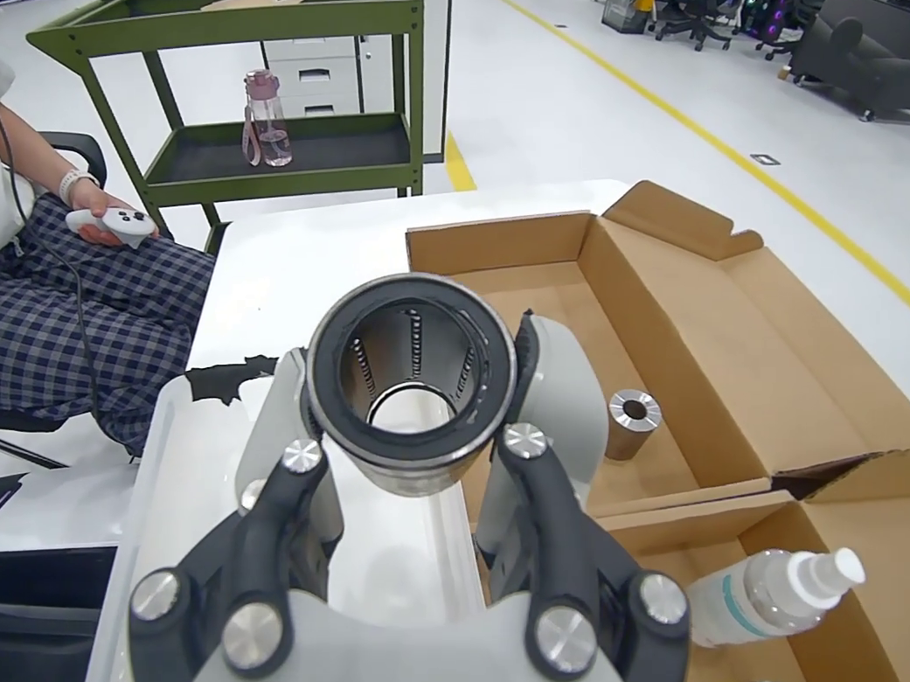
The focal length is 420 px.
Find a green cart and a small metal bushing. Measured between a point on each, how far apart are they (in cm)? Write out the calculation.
Green cart: pixel (280, 184), depth ≈ 97.1 cm
Small metal bushing: pixel (634, 425), depth ≈ 30.6 cm
Offset across the image ≈ 66.8 cm
Depth offset = 97.1 - 30.6 = 66.5 cm
Straight-line distance = sqrt(offset across the image^2 + depth offset^2) = sqrt(66.8^2 + 66.5^2) = 94.3 cm
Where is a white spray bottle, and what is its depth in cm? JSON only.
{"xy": [766, 600], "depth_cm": 18.8}
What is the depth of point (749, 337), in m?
0.395
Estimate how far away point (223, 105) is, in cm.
240.4
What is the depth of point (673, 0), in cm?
354.2
